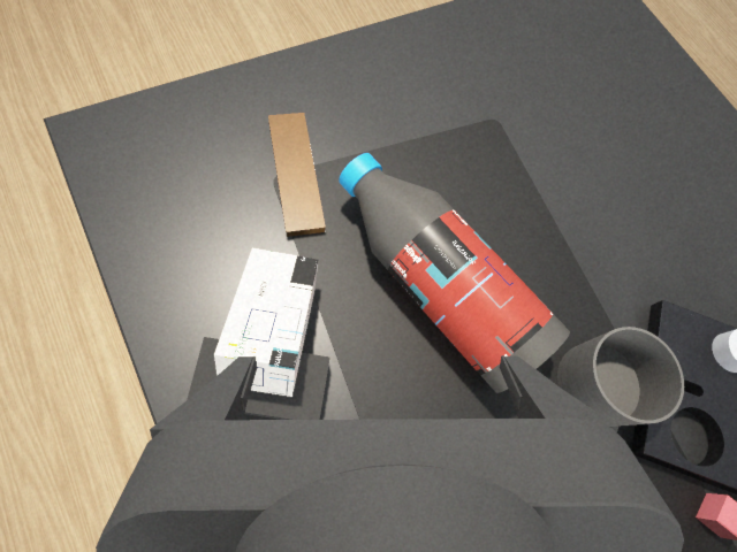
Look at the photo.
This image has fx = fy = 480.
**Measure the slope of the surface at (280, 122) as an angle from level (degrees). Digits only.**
0

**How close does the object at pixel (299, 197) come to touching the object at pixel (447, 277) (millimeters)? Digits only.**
21

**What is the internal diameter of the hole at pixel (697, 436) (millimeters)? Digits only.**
38

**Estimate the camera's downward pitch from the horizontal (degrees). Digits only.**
68

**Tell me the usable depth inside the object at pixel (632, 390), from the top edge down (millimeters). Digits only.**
40

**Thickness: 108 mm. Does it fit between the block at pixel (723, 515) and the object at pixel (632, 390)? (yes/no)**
No

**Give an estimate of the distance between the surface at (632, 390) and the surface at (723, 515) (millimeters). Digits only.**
88

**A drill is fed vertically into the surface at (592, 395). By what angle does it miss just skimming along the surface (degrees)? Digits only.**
1

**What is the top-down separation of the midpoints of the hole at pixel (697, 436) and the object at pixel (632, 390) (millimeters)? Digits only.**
69

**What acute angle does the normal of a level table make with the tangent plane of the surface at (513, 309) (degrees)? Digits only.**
88

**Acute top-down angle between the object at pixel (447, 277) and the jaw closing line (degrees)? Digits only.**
50

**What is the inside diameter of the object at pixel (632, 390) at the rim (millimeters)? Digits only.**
56

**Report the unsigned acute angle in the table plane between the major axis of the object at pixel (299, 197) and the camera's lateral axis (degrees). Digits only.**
79

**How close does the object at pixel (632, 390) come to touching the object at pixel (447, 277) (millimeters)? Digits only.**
18

